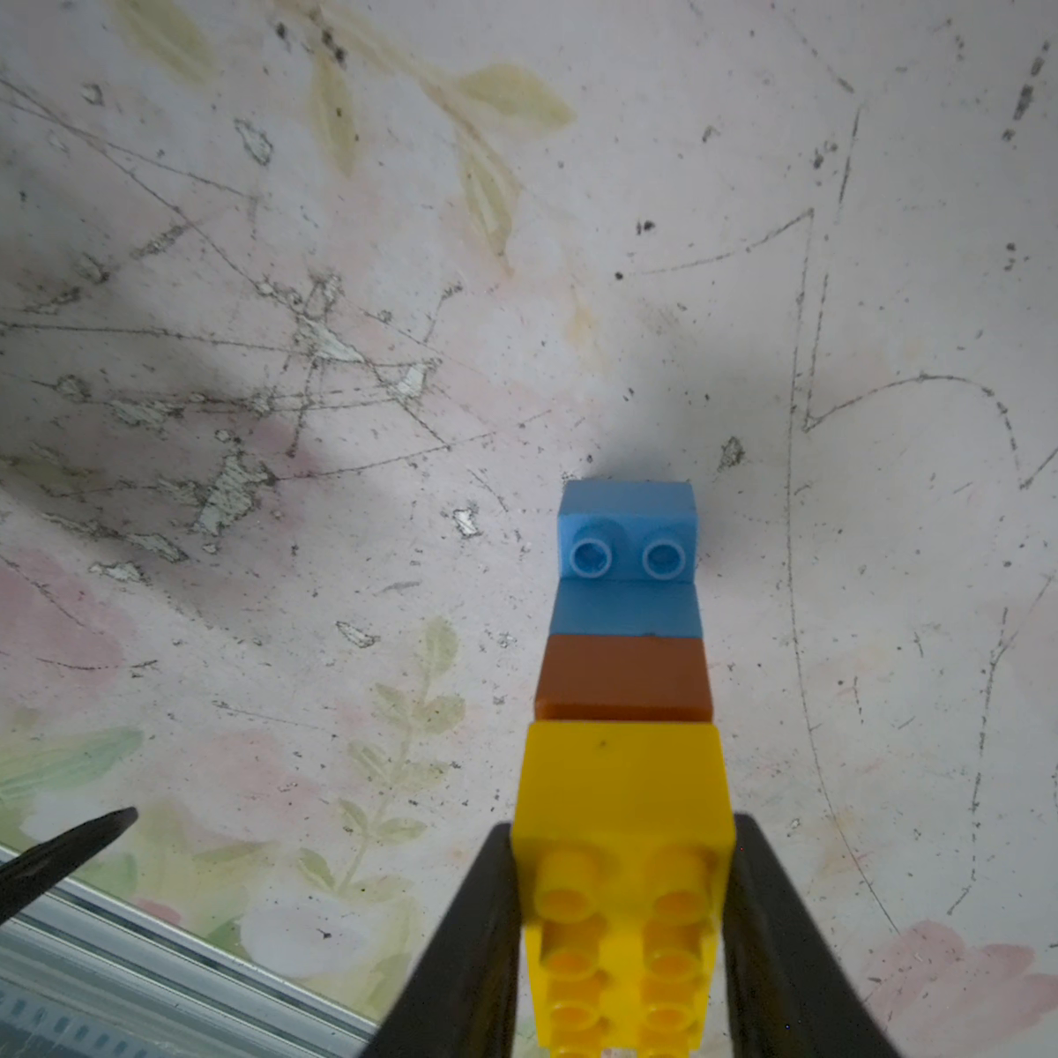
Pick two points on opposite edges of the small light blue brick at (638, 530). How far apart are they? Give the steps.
True size: about 3.1 cm
Edges: (558, 528), (696, 533)
Size in pixels = sqrt((696 - 558)^2 + (533 - 528)^2) = 138 px
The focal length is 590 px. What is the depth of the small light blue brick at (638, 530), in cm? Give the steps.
Distance from the camera = focal length * true size / size in pixels = 590 * 3.1 / 138 = 13.3 cm
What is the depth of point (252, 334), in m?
0.175
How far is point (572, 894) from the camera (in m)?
0.086
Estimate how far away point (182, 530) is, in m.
0.202
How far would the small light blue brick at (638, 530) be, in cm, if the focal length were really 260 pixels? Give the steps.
Distance from the camera = focal length * true size / size in pixels = 260 * 3.1 / 138 = 5.8 cm
